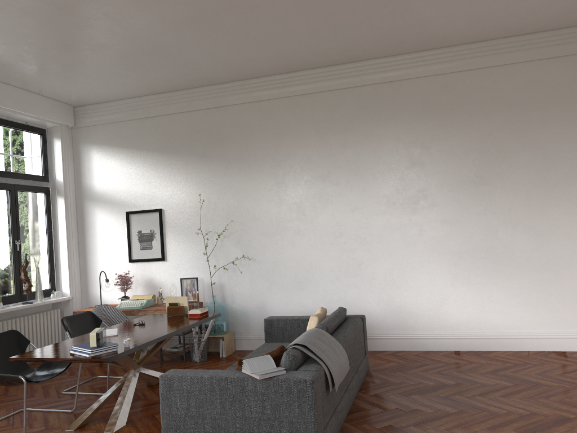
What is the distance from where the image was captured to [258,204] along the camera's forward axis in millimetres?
7359

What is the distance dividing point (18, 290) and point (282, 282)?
389cm

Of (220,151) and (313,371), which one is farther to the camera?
(220,151)

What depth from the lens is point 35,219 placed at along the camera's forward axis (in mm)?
7793

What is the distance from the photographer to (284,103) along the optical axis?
724 centimetres

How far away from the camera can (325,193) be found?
7.07 meters

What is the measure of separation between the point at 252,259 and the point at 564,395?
429 centimetres

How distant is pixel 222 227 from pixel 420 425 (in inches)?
169

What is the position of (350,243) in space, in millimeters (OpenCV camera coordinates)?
(861, 221, 6975)

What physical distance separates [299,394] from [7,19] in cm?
461

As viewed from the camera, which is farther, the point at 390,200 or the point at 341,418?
the point at 390,200

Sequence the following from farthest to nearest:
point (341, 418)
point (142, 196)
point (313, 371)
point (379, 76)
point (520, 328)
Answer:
point (142, 196)
point (379, 76)
point (520, 328)
point (341, 418)
point (313, 371)

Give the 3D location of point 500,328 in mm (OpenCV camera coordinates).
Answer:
(2721, 1298, 6426)

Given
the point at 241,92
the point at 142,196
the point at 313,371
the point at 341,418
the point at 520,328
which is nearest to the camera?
the point at 313,371

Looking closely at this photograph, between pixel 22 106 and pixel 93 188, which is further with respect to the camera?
pixel 93 188

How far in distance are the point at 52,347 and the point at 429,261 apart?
181 inches

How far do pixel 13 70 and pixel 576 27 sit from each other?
279 inches

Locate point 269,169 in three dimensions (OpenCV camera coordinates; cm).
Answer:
(-28, -85, 731)

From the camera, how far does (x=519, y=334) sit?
6.35m

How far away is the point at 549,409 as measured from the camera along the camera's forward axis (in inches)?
171

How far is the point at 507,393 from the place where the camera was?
4811 millimetres

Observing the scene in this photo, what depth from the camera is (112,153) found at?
26.5ft

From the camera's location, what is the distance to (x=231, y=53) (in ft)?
20.7
